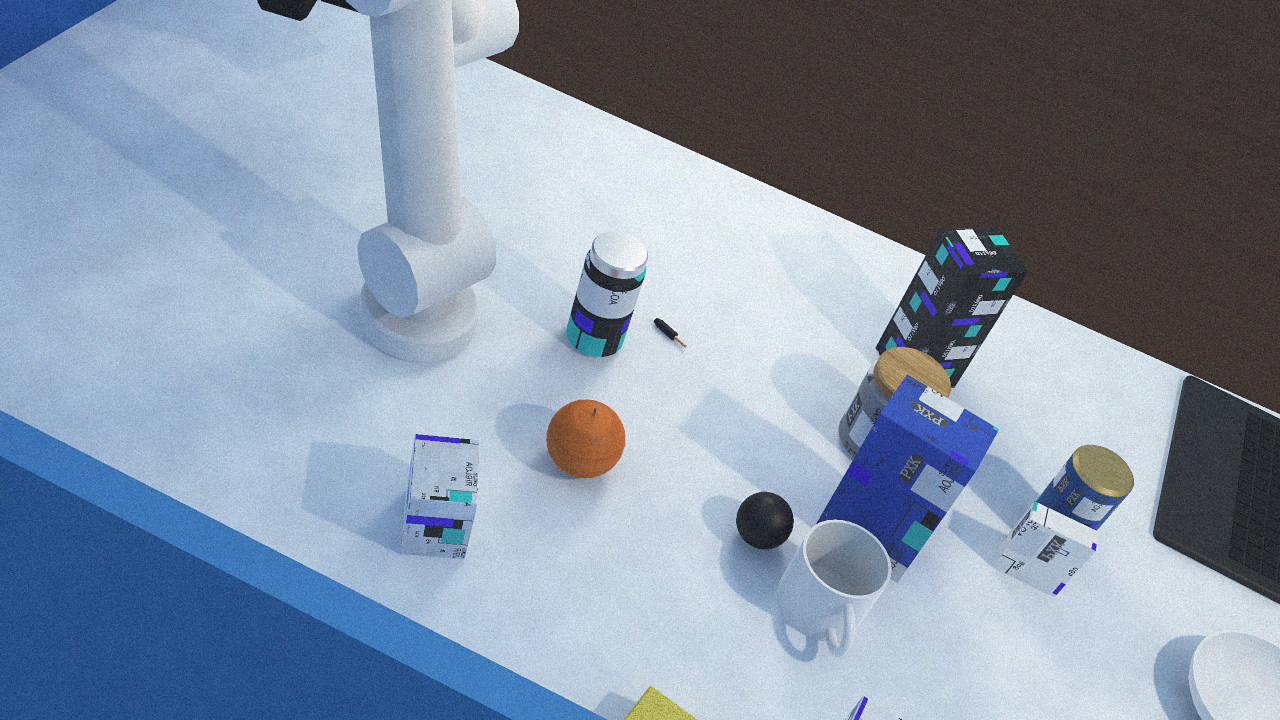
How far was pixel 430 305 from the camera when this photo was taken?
1218 millimetres

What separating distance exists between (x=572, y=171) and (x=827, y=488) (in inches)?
21.35

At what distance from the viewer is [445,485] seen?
1.060 m

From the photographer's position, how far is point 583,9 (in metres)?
3.112

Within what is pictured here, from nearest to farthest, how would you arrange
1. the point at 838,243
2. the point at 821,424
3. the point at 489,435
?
1. the point at 489,435
2. the point at 821,424
3. the point at 838,243

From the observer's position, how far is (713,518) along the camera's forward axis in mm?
1217

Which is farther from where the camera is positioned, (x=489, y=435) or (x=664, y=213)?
(x=664, y=213)

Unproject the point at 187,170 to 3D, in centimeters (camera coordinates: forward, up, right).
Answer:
(138.1, 21.7, -51.7)

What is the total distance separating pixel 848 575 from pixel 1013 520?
0.235m

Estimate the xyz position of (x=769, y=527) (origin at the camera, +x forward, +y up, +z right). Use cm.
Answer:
(116.5, -16.2, 12.5)

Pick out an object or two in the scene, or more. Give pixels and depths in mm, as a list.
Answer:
- jar (607, 294): 1256 mm
- ball (764, 520): 1165 mm

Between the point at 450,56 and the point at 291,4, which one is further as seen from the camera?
the point at 291,4

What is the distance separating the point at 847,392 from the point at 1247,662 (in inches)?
19.39

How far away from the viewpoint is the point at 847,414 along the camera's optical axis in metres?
1.314

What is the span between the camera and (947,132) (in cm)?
312.0

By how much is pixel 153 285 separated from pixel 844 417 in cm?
74.5

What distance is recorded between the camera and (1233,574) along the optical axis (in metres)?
1.320

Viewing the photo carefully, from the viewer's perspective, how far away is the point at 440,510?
41.64 inches
